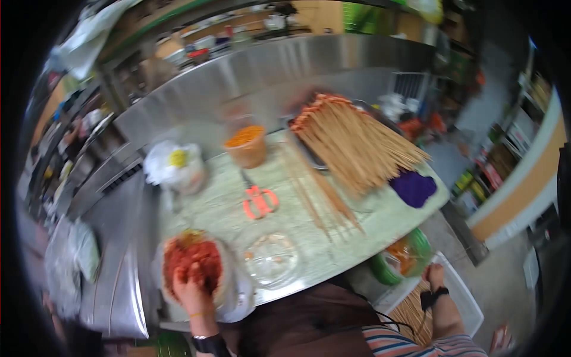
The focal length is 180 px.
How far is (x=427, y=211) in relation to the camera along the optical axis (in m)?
0.44

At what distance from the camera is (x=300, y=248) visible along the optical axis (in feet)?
1.42

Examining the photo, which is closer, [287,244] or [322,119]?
[287,244]

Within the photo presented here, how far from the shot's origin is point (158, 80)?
411 mm

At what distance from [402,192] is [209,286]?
1.891 feet

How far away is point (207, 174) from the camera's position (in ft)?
1.96

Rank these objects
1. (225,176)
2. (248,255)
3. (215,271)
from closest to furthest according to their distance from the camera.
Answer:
(215,271) → (248,255) → (225,176)

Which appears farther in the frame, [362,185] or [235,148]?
[235,148]

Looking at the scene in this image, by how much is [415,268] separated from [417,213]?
0.40 meters

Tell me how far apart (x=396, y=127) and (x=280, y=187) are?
48.9cm

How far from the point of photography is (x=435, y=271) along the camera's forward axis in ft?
1.47

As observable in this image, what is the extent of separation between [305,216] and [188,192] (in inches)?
15.86

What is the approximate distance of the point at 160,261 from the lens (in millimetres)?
372

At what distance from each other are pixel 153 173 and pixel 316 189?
0.50 meters

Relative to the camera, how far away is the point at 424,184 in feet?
1.47

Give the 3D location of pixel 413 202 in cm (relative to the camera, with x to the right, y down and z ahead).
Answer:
(35.0, 3.9, 45.4)

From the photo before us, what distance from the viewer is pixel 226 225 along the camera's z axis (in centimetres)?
50.3

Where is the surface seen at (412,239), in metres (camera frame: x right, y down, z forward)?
(0.567, 0.243, 0.726)

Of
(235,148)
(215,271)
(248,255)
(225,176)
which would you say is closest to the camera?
(215,271)

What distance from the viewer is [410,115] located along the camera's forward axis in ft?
3.31

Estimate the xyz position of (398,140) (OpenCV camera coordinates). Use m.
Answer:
(0.352, -0.163, 0.531)

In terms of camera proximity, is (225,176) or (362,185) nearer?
(362,185)

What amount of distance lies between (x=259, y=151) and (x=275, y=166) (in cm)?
7.0
